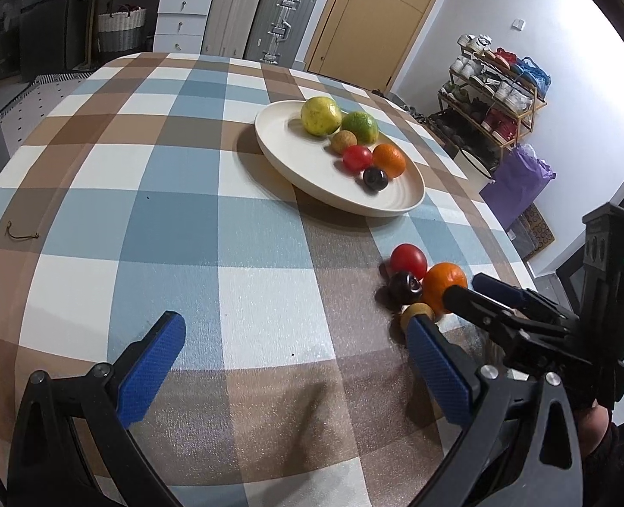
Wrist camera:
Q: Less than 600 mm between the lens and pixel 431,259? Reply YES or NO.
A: YES
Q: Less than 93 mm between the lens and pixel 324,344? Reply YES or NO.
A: NO
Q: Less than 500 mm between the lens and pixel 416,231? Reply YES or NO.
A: YES
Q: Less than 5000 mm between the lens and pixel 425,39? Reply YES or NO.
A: YES
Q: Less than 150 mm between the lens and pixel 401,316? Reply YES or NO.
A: NO
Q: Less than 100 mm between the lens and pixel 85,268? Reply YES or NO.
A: NO
